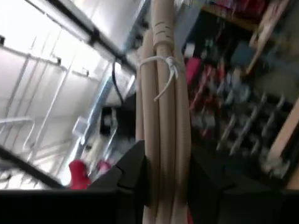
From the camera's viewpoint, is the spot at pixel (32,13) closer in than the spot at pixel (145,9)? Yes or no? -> Yes.
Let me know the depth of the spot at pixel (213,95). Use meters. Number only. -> 2.25
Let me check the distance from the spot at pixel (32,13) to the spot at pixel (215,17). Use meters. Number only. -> 3.61
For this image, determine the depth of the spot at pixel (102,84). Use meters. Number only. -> 4.36
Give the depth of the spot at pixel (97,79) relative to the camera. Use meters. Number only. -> 4.34
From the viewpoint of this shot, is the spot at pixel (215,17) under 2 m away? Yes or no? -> No.
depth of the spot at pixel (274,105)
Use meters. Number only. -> 2.13
